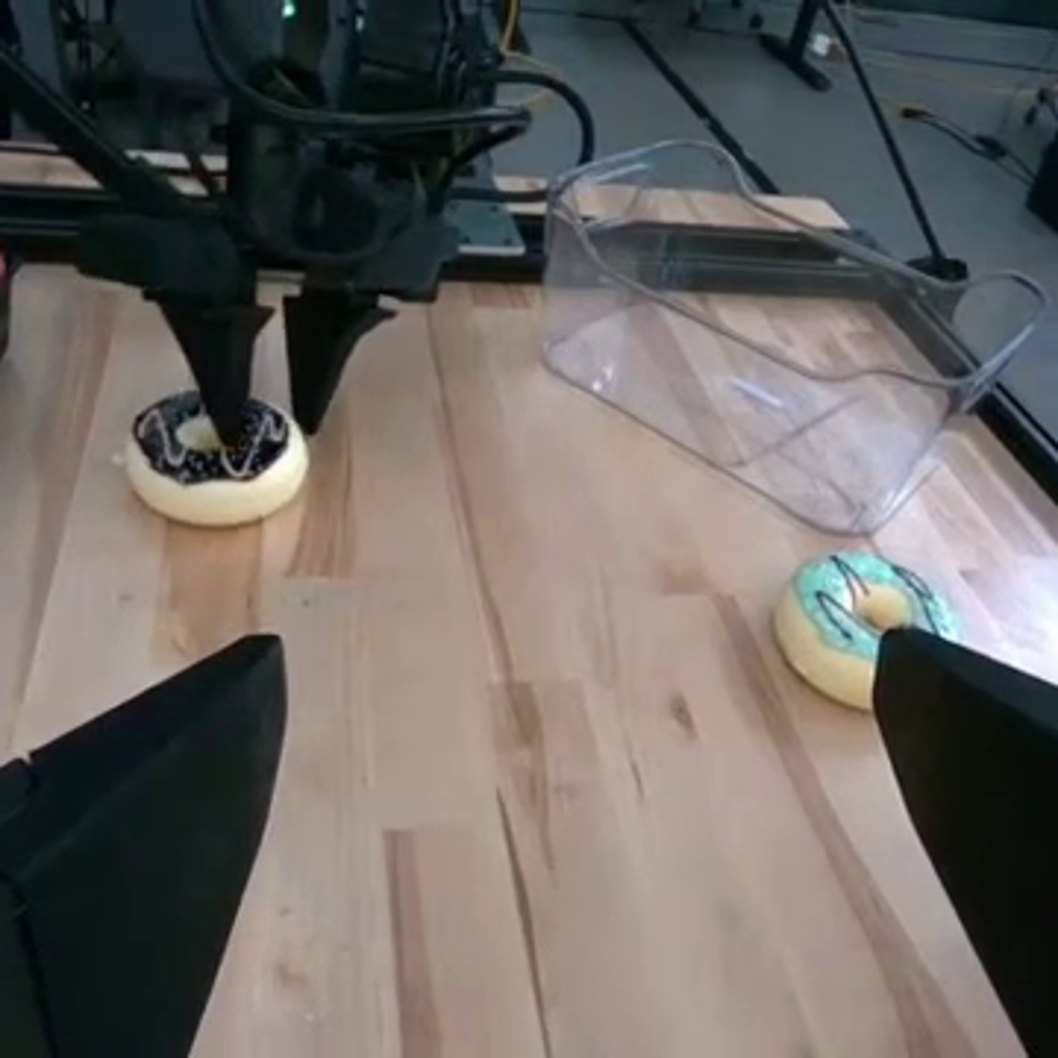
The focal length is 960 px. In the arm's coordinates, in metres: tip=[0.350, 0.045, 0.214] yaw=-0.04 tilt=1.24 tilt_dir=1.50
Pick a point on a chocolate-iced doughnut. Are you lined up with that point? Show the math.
Chocolate-iced doughnut: pixel (210, 483)
Going straight down, the gripper lands: below the picture
Error right in the picture ≈ -0.133 m
Error up in the picture ≈ 0.268 m
Picture right, in the arm's axes = (cos(yaw), sin(yaw)) = (cos(-0.04), sin(-0.04)) = (0.999, -0.040)
Picture up, in the arm's axes = (-sin(yaw), cos(yaw)) = (0.040, 0.999)
Move = error right × picture right + error up × picture up = -0.133 × (0.999, -0.040) + 0.268 × (0.040, 0.999) = (-0.122, 0.273) m
Goal = tip + move = (0.350, 0.045) + (-0.122, 0.273) = (0.228, 0.318) m
Distance to move = √((-0.122)² + 0.273²) = 0.299 m
Lined up (within 0.02 m)? 0.299 ≥ 0.02, so no
